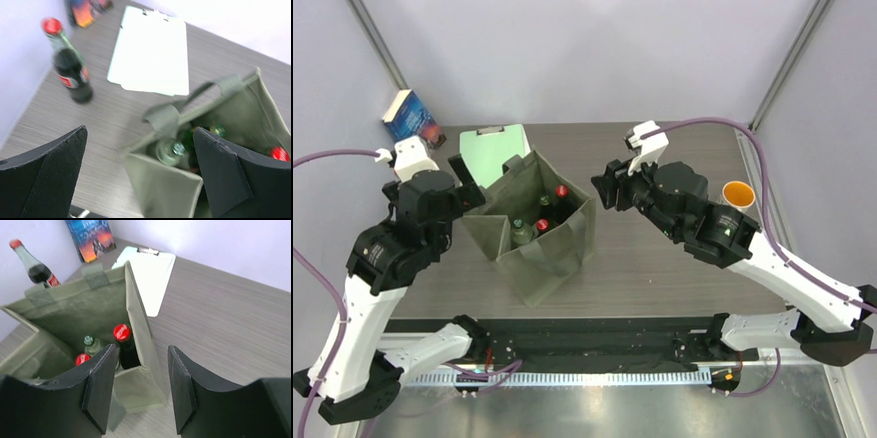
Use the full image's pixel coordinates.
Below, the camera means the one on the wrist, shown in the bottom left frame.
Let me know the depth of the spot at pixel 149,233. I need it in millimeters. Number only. 759
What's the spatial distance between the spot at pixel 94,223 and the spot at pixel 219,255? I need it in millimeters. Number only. 491
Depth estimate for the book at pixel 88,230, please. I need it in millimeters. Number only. 741
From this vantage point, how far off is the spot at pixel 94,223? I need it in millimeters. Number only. 740
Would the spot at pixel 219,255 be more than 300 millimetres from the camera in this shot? Yep
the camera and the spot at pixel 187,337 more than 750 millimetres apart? Nope
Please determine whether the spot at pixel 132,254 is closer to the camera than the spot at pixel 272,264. Nope
